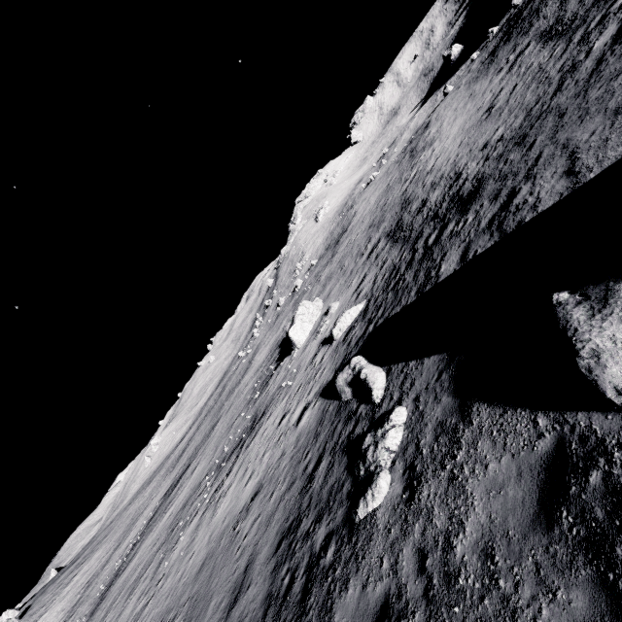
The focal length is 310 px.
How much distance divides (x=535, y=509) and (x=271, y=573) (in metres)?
8.97

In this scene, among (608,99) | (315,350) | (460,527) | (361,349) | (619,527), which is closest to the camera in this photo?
(619,527)

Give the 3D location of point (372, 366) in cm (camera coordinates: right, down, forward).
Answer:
(244, 221, 1232)

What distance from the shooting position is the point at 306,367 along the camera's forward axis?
22.6 meters

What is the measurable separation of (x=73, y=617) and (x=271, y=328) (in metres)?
48.1

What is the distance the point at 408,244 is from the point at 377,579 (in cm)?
1724

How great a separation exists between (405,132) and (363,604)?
86.4 m

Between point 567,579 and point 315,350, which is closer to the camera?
point 567,579

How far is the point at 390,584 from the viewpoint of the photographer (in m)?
5.83

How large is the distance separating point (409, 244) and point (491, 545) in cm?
1703

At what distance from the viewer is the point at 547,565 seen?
3.93 m

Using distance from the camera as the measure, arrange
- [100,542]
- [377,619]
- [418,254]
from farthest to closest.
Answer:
[100,542]
[418,254]
[377,619]

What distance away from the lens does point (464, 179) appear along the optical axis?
18.0 metres

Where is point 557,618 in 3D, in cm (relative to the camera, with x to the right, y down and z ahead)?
(282, 353, 356)

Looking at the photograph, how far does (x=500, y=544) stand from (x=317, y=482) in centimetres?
739

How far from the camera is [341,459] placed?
1041cm

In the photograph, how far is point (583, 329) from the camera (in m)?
4.82

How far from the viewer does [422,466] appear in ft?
22.6

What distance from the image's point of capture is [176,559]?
1998 centimetres

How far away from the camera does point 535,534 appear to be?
4250 millimetres

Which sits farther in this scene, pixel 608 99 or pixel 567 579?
pixel 608 99

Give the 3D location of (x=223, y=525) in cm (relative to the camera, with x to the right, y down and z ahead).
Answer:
(-478, 1165, 1691)

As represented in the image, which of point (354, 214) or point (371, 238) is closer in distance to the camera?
point (371, 238)
